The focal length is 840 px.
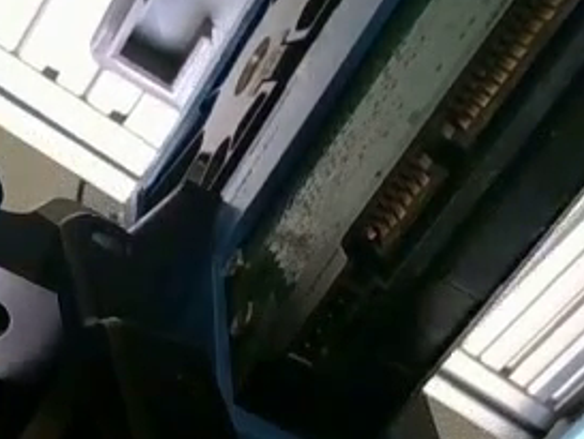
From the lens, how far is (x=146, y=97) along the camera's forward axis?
1.436 feet

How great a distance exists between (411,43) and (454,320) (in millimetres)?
36

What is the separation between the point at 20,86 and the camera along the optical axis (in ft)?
1.412

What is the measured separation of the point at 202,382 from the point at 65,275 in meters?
0.024

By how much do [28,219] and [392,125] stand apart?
49mm

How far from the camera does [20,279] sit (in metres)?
0.098

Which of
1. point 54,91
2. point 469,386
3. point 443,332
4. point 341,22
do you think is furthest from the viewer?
point 469,386

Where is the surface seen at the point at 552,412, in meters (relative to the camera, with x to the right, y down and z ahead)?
(0.164, 0.122, 0.538)

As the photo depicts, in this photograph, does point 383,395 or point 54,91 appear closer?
point 383,395

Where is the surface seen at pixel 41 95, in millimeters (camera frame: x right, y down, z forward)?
(-130, -64, 433)

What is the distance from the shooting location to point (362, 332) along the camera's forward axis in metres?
0.105

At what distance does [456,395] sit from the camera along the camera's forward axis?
528 millimetres

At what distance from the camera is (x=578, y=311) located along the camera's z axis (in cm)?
51.0

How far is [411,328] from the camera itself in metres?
0.106

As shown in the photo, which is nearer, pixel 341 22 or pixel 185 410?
pixel 185 410

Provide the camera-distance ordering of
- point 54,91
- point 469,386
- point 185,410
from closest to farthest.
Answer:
point 185,410, point 54,91, point 469,386

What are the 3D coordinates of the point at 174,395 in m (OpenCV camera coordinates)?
(-0.012, 0.018, 0.084)

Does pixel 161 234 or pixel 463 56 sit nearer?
pixel 463 56

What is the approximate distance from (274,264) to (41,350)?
0.034m

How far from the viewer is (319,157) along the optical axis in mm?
120

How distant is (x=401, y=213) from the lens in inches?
4.07

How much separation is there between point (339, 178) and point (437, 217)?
0.054 feet

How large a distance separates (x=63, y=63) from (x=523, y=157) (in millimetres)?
364
